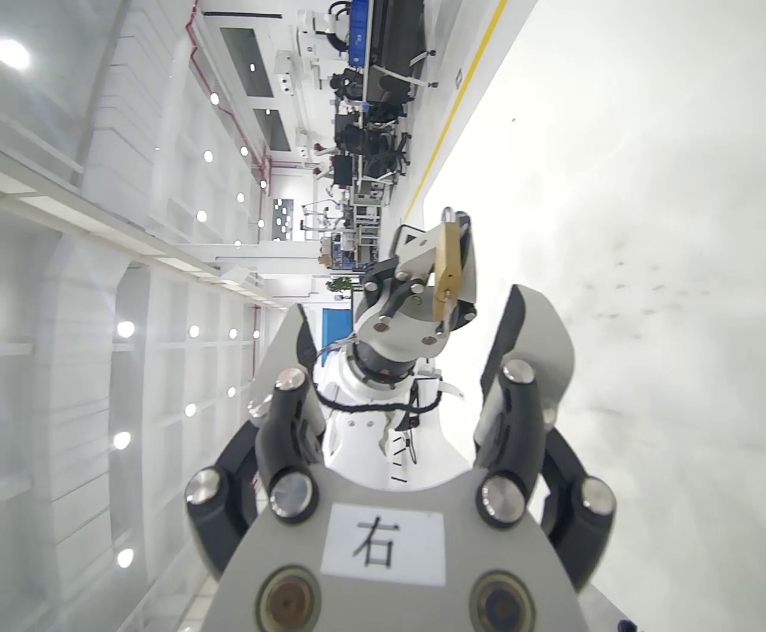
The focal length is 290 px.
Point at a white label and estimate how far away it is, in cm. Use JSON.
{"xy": [371, 543], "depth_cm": 6.4}
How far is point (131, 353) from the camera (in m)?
3.912
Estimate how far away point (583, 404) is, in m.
0.273
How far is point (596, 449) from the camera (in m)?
0.261
